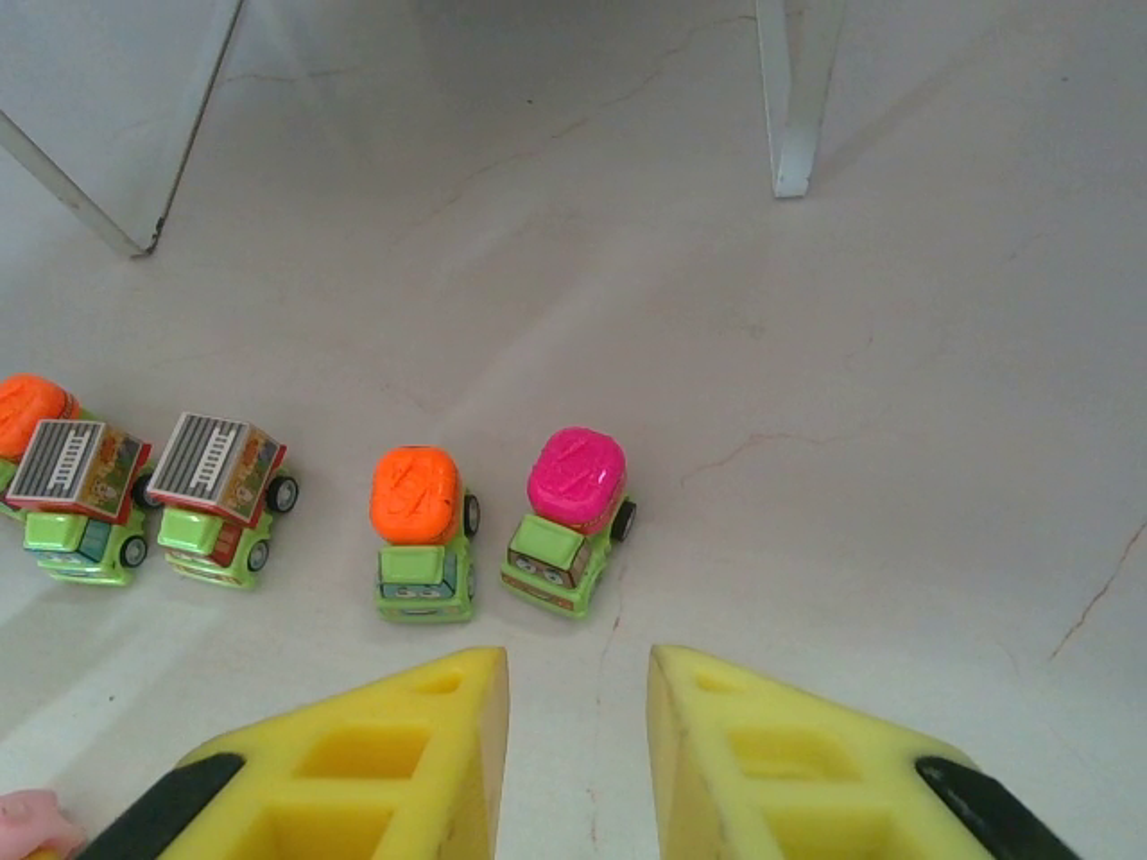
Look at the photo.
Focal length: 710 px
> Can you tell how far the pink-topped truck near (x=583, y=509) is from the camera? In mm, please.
approx. 198 mm
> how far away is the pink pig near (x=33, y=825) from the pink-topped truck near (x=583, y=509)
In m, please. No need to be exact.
approx. 0.18 m
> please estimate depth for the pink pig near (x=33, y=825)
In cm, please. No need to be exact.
approx. 20 cm
